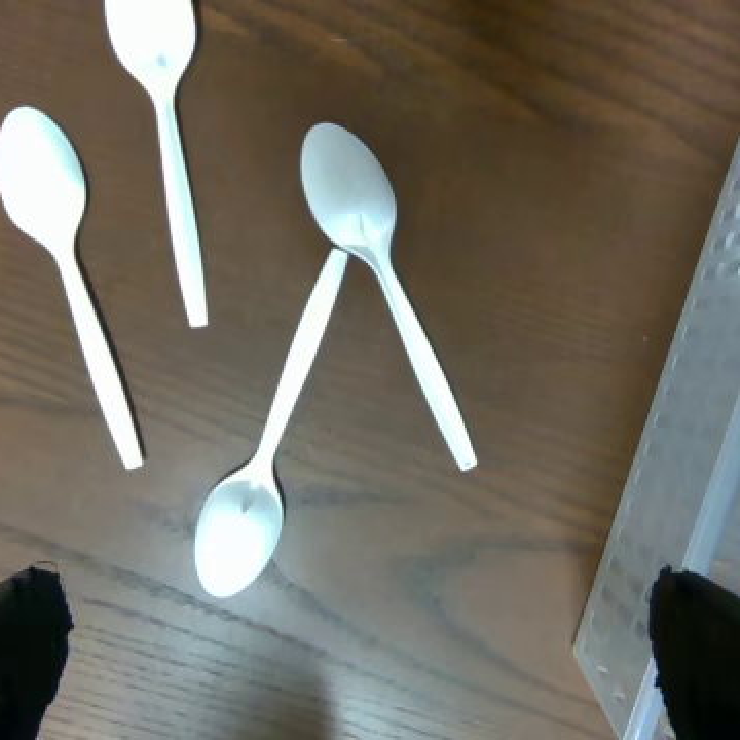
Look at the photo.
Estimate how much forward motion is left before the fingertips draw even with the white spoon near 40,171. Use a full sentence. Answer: For the fingertips to be even with the white spoon near 40,171, the arm must advance 23.0 centimeters.
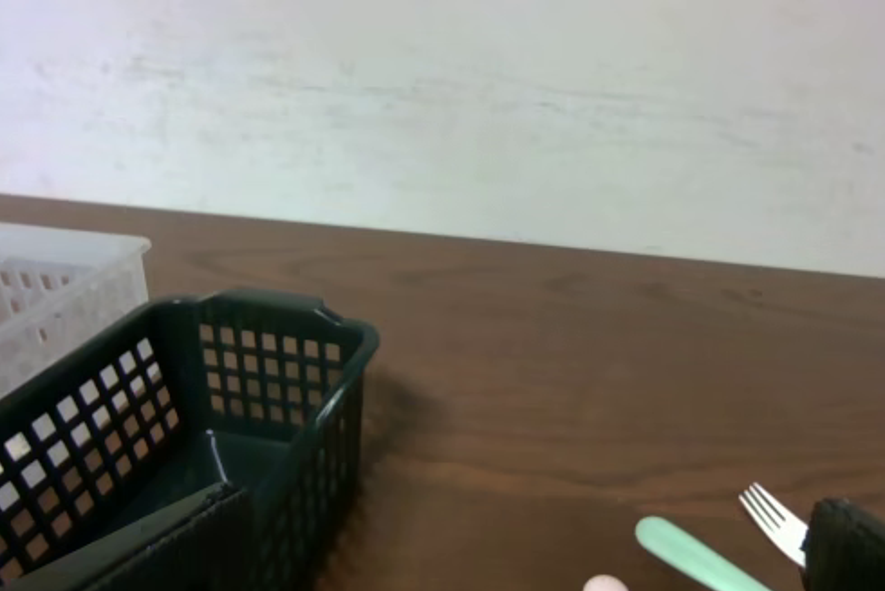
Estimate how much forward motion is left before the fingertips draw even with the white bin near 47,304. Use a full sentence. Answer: For the fingertips to be even with the white bin near 47,304, the arm must advance 19.6 centimeters.
